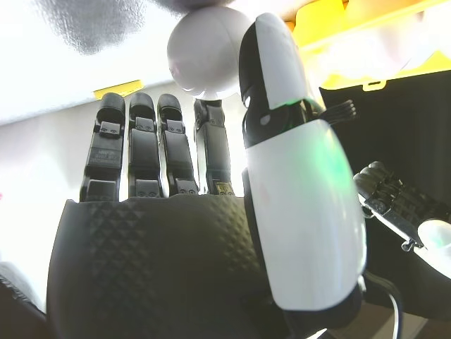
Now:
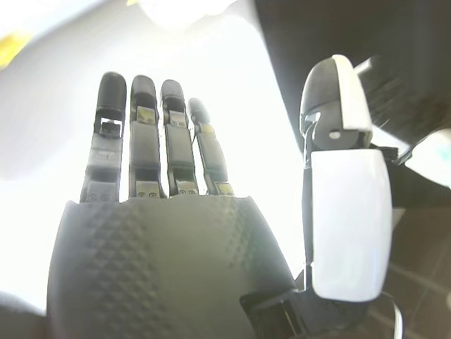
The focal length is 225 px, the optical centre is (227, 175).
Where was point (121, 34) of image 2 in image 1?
[185, 100]
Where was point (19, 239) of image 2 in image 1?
[48, 236]
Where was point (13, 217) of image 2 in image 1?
[53, 215]
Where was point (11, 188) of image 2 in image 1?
[62, 191]
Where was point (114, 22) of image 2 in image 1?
[182, 91]
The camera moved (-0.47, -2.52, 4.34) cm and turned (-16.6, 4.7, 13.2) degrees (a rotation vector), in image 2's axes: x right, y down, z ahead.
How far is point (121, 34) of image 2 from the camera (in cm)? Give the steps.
Same point in image 1: (185, 100)
Lens distortion: too large to triangulate
Estimated depth ≈ 28.6 cm
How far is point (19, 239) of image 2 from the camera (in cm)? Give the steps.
Same point in image 1: (48, 236)
Lens distortion: too large to triangulate
Estimated depth ≈ 28.8 cm
